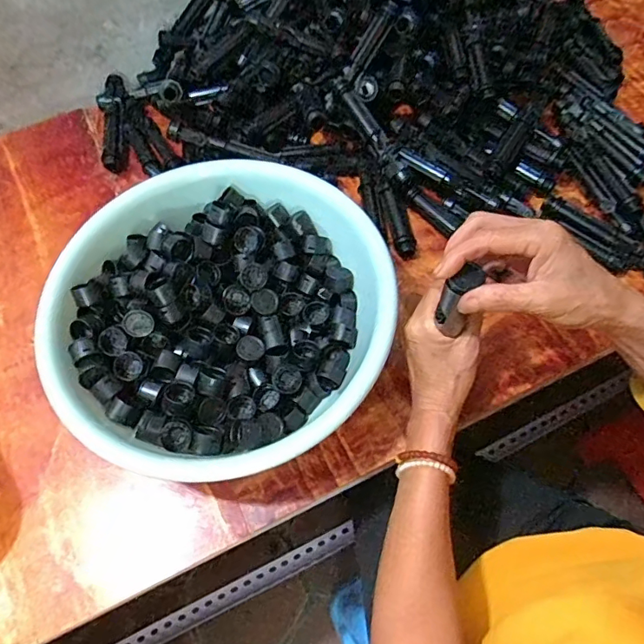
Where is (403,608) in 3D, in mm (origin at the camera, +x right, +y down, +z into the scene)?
(56, 196, 345)

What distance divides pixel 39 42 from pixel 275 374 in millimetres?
512

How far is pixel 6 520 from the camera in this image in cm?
44.7

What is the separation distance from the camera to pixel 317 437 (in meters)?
0.387

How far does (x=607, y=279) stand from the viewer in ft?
1.105

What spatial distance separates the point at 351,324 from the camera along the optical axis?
474 millimetres

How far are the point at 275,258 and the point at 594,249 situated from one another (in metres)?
0.332

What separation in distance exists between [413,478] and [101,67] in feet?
2.113

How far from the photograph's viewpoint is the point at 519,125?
573mm

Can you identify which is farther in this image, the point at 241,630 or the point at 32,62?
the point at 241,630

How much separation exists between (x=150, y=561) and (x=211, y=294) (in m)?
0.237

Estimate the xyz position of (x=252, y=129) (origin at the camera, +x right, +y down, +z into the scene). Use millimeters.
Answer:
(-82, -227, 595)

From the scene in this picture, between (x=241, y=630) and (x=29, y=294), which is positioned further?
(x=241, y=630)

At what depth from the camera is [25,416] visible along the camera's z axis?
1.610ft

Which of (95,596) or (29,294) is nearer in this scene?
(95,596)

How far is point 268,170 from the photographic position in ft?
1.629

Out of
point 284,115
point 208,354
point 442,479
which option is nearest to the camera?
point 442,479

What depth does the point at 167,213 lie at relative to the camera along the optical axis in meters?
0.510

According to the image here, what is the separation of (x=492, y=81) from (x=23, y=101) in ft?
1.934

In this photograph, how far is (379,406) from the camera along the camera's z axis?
480 millimetres

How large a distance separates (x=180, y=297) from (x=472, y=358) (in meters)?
0.262

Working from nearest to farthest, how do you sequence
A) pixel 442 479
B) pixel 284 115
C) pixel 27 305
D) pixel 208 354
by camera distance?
1. pixel 442 479
2. pixel 208 354
3. pixel 27 305
4. pixel 284 115

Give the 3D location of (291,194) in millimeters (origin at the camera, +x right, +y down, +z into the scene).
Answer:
(-31, -127, 503)
